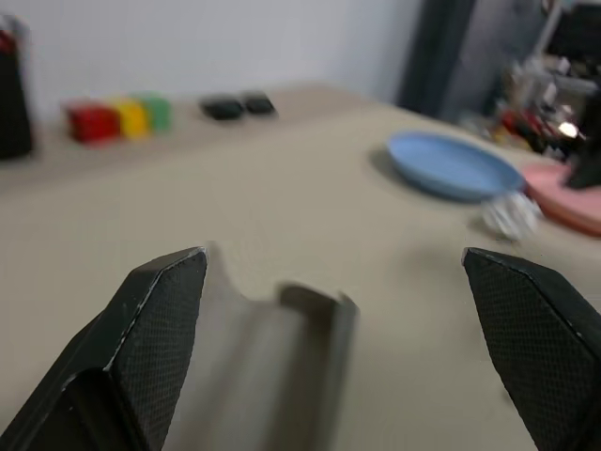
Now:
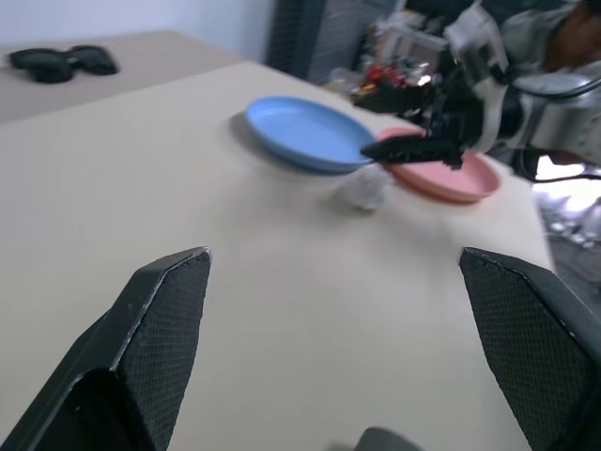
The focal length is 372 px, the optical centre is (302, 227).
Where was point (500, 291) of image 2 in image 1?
on the gripper
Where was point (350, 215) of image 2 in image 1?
[490, 242]
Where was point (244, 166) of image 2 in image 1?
[384, 191]
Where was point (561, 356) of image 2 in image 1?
on the gripper
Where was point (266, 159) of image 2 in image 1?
[404, 186]
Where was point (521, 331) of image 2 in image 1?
on the gripper
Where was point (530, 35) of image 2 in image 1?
out of view
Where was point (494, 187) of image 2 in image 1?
out of view
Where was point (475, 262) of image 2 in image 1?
on the gripper
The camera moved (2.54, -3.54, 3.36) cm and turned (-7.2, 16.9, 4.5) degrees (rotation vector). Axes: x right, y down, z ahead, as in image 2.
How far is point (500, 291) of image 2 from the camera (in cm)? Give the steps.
Same point in image 1: it moves with the camera, so can't triangulate
Depth: about 8.2 cm
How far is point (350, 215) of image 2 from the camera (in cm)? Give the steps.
Same point in image 1: (490, 242)
Lens distortion: small
Corrected for the turn = (490, 242) rotated by (7.2, -16.9, -4.5) degrees = (366, 186)
Shift in y = 186 - 215 = -29 px
Pixels from centre = 186 - 227 = -41 px
Depth = (focal length * move down - pixels from centre * move ahead) / shift = (372 * (-3.54) - (-41) * 3.36) / (-29) = (-1316.88 - (-137.76)) / (-29) = -1179.12 / (-29) = 40.7 cm
